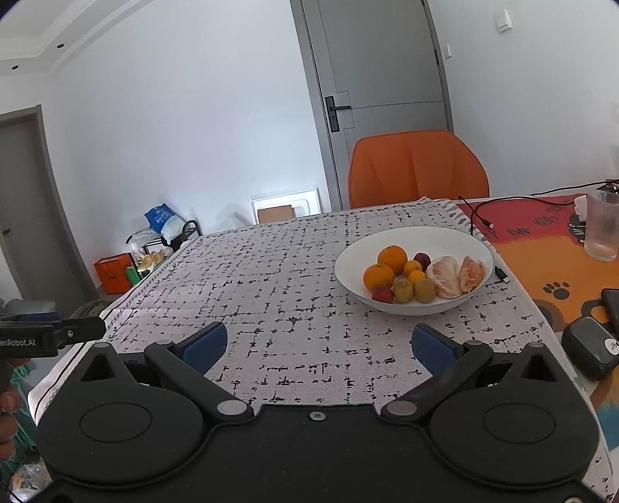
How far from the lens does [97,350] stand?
0.069 meters

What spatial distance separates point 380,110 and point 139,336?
1766 millimetres

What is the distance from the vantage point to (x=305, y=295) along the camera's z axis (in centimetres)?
39.2

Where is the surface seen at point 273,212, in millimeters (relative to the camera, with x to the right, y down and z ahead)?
(-304, -300, 1947)

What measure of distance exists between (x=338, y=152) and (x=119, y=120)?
1768 millimetres

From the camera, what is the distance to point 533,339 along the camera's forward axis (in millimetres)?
222

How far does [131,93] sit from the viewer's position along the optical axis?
1621 millimetres

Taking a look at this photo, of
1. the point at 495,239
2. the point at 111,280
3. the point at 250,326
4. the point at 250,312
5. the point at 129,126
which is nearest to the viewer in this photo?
the point at 250,326

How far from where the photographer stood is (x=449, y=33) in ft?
3.841

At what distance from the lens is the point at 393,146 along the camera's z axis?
2.930 ft

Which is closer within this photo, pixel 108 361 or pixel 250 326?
pixel 108 361

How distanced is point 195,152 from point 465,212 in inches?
73.09

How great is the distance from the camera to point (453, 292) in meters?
0.307

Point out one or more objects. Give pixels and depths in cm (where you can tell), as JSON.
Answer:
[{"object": "white bowl", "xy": [348, 267], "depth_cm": 38.3}, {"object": "patterned tablecloth", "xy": [271, 279], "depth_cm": 45.3}, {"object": "black cable", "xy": [476, 213]}, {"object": "glass", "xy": [602, 224]}, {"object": "orange chair", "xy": [414, 170], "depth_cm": 90.3}]

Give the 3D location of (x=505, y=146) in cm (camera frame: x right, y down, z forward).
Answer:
(85.5, -50.1, 104.9)

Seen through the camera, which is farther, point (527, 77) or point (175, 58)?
point (175, 58)

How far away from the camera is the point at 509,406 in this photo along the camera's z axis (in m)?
0.049

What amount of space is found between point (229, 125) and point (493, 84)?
160.5cm
